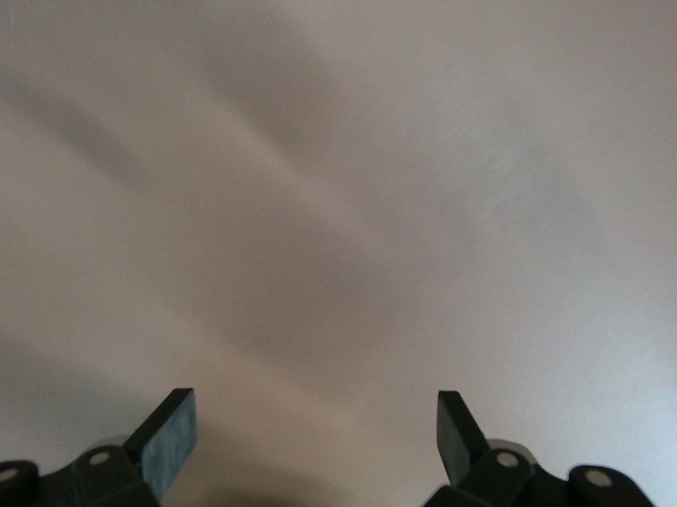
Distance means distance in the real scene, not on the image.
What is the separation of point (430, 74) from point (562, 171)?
0.325 ft

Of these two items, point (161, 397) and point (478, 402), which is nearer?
point (161, 397)

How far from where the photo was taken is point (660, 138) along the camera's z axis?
22.7 cm

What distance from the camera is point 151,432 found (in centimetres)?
11.8

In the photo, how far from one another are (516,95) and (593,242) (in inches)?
4.66

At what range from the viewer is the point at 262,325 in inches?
11.39

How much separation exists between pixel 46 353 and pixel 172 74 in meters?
0.227

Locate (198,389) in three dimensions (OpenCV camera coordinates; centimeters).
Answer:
(-11.4, 10.4, 32.3)

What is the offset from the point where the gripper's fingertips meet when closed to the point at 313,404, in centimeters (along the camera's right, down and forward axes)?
(-1.3, 6.0, 17.9)

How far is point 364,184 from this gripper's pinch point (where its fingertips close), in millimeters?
127

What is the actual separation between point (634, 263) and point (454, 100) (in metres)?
0.178

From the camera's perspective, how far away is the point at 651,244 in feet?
0.880

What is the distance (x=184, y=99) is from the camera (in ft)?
0.660

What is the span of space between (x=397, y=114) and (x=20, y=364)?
31.6cm

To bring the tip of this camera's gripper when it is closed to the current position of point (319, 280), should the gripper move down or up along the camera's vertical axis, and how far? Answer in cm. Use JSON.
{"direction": "up", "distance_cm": 4.8}

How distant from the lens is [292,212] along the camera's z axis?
24.0 centimetres

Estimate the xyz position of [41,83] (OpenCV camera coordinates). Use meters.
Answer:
(-0.143, -0.083, 0.193)

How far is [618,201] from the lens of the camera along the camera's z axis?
248mm

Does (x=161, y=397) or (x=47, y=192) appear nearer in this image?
(x=47, y=192)

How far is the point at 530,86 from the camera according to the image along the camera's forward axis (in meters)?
0.207

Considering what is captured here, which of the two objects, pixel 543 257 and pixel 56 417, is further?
pixel 56 417

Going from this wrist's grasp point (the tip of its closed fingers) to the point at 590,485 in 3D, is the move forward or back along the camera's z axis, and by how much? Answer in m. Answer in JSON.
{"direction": "back", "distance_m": 0.070}

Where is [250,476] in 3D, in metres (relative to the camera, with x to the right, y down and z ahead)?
(-0.091, 0.216, 0.402)

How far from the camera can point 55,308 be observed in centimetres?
27.0

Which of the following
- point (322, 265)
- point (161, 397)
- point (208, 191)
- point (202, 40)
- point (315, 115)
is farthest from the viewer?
point (161, 397)

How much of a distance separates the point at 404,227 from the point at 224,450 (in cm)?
27.3

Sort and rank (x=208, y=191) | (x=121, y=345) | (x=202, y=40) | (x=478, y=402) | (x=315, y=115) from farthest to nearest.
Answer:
(x=478, y=402)
(x=121, y=345)
(x=208, y=191)
(x=315, y=115)
(x=202, y=40)
